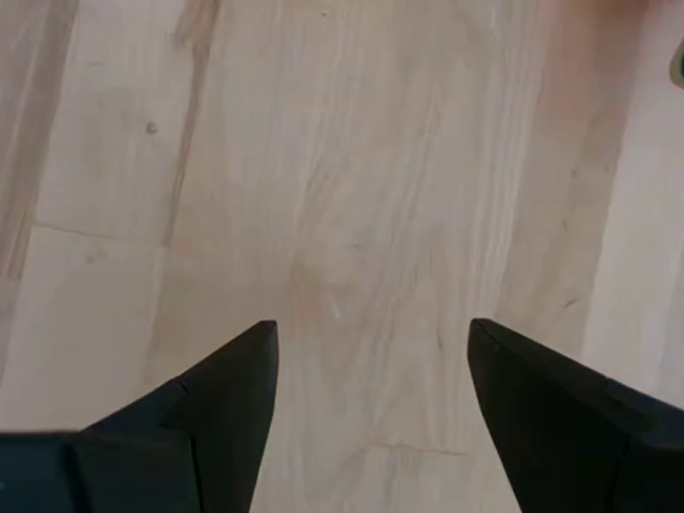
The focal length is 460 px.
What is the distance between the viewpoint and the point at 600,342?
213mm

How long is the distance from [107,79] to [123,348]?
97 mm

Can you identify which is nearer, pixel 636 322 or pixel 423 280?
pixel 423 280

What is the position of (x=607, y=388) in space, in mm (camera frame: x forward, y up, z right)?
(73, -20, 41)

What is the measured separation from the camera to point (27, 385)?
0.518ft

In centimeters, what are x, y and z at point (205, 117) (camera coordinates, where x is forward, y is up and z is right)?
(17.0, 5.1, -5.0)

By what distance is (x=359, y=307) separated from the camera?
18.6 cm

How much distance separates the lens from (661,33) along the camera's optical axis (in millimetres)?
216

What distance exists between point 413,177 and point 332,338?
0.073 m

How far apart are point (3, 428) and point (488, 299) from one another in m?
0.190

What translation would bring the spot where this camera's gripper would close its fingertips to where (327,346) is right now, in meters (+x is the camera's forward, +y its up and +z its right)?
(0.074, -0.016, -0.013)

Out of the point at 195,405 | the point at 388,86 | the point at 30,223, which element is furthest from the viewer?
the point at 388,86

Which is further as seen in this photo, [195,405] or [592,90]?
[592,90]

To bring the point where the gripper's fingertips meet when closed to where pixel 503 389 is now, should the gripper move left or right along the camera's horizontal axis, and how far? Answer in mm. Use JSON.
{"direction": "right", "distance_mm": 24}

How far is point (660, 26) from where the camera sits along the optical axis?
21.6 centimetres

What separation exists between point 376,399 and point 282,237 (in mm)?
76

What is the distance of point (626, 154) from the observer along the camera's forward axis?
0.699 ft

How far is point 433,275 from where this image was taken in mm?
193

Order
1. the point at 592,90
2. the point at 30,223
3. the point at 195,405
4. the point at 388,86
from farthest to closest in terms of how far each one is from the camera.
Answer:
the point at 592,90 > the point at 388,86 > the point at 30,223 > the point at 195,405

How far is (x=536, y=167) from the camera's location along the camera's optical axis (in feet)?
0.664

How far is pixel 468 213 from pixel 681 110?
4.68 inches

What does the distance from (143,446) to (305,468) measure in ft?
0.498

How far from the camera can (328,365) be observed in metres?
0.183

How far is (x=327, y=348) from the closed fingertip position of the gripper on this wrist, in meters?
0.077

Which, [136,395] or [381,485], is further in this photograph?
[381,485]

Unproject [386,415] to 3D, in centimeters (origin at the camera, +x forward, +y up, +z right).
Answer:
(19.0, -6.5, 1.8)

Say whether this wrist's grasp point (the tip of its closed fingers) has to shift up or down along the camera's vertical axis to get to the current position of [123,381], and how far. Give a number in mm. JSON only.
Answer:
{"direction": "down", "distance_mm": 26}
